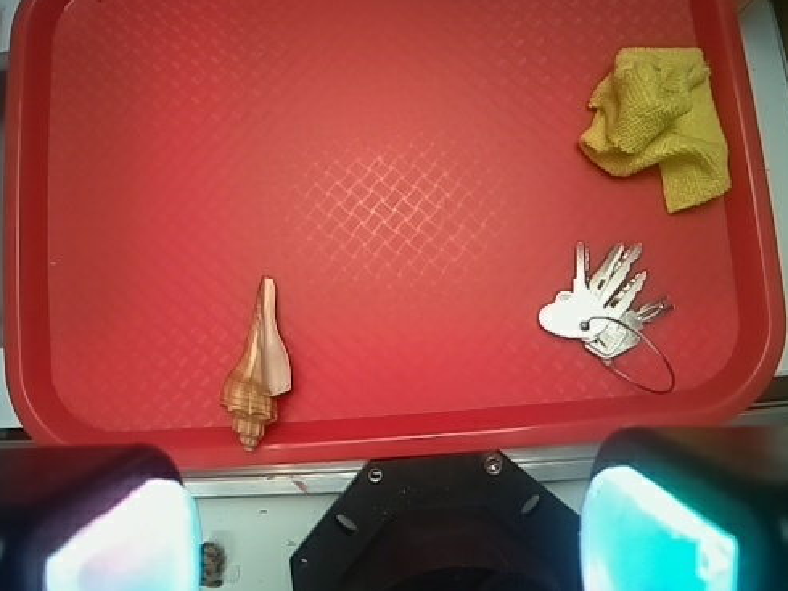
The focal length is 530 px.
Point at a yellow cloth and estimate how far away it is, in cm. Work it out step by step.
Pixel: (656, 116)
Edge pixels: (587, 130), (721, 130)
Size in pixels = 721 − 587 = 134 px
Physical size ≈ 7.2 cm
Distance from the camera = focal length × physical size ÷ size in pixels = 530 × 7.2 ÷ 134 = 28.5 cm
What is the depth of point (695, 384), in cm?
29.8
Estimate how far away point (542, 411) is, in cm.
29.3
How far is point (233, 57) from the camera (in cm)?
31.1
